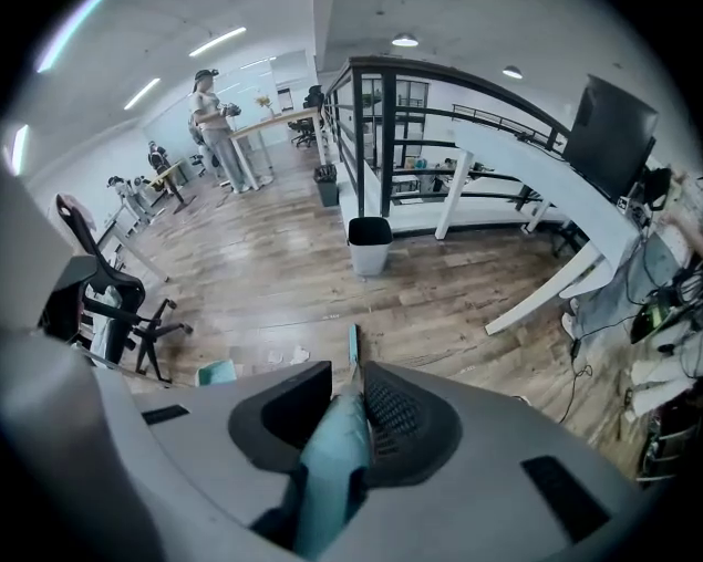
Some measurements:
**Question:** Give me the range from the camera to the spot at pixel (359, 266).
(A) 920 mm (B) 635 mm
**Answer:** A

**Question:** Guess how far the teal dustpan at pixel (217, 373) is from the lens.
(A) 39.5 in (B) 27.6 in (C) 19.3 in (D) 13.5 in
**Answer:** B

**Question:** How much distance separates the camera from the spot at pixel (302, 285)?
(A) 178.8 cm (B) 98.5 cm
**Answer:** B

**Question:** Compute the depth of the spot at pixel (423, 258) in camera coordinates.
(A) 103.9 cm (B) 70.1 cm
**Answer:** A

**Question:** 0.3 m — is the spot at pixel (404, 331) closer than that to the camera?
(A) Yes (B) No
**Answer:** B

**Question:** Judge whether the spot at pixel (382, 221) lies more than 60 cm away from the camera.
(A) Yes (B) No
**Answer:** A

